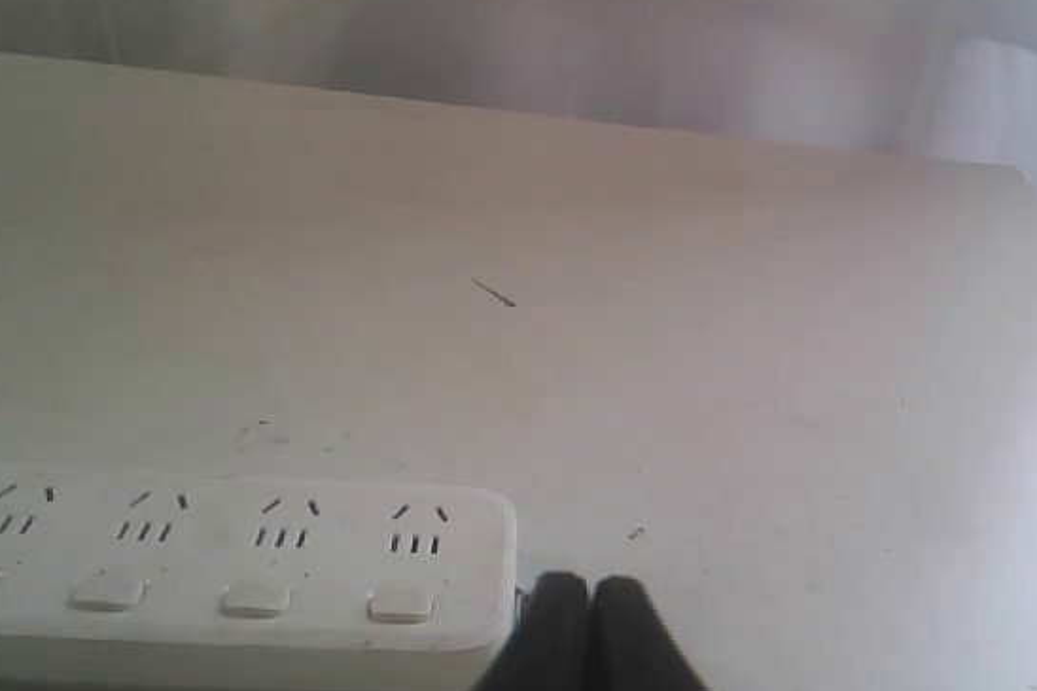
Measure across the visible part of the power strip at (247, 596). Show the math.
True size ~ 6.5 cm
Endpoints: (244, 689), (253, 479)
Size in the image = sqrt((253 - 244)**2 + (689 - 479)**2) = 210 px
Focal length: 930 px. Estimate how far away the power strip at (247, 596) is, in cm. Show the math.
Distance = focal length * true size / size in the image = 930 * 6.5 / 210 = 28.8 cm
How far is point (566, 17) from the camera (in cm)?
74.5
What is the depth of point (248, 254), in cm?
52.0
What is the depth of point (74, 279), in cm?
48.1
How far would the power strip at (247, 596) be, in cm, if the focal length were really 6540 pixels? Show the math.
Distance = focal length * true size / size in the image = 6540 * 6.5 / 210 = 202.4 cm
